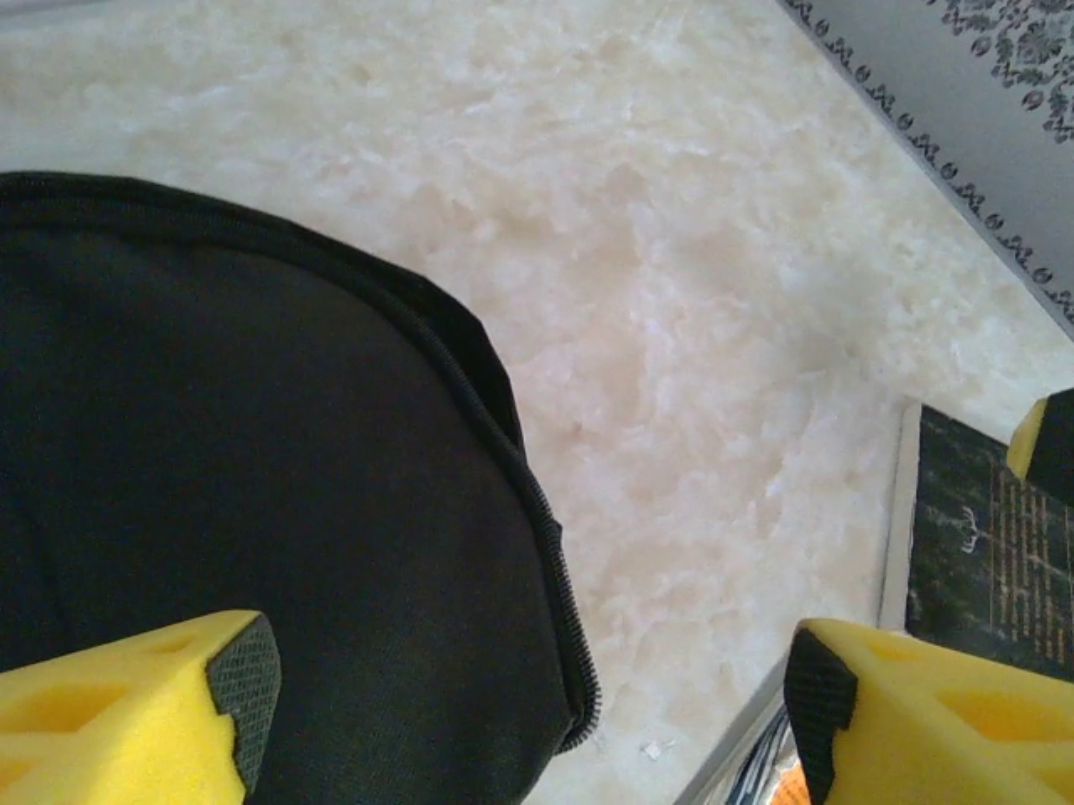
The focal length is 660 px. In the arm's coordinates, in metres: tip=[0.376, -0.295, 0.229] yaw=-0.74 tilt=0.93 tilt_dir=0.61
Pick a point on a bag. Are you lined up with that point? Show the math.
Bag: pixel (281, 493)
Where the gripper would land if lowered vertically: (396, 695)
Gap right in the picture ≈ -0.054 m
Gap up in the picture ≈ 0.075 m
Picture right, in the arm's axes = (cos(yaw), sin(yaw)) = (cos(-0.74), sin(-0.74)) = (0.738, -0.674)
Picture up, in the arm's axes = (-sin(yaw), cos(yaw)) = (0.674, 0.738)
Move = gap right · picture right + gap up · picture up = -0.054 · (0.738, -0.674) + 0.075 · (0.674, 0.738) = (0.011, 0.092) m
New position = tip + move = (0.376, -0.295) + (0.011, 0.092) = (0.387, -0.203) m
Length of the move = √(0.011² + 0.092²) = 0.093 m
Lined up (within 0.02 m)? 0.093 ≥ 0.02, so no
